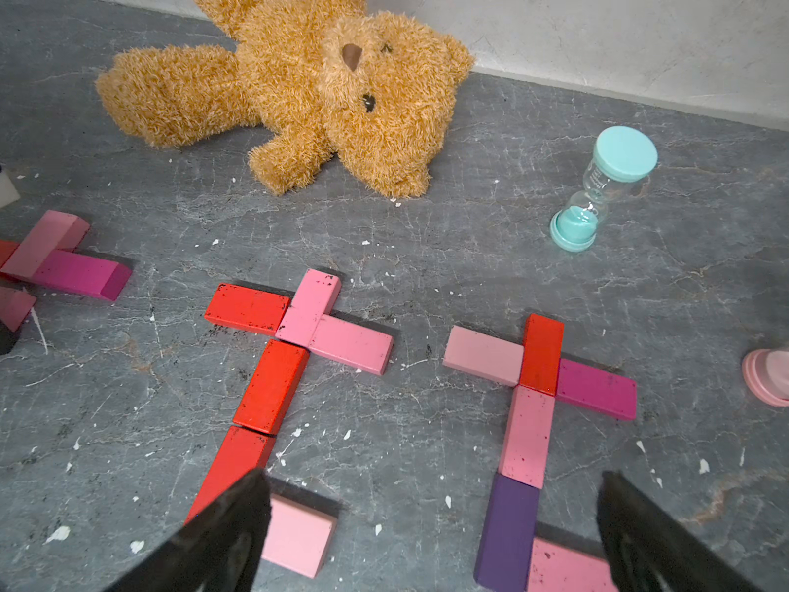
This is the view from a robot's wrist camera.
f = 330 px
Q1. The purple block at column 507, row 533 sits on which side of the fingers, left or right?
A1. That's right.

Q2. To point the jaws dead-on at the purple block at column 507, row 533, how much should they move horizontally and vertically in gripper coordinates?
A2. Go 1.7 inches right and 5.4 inches down.

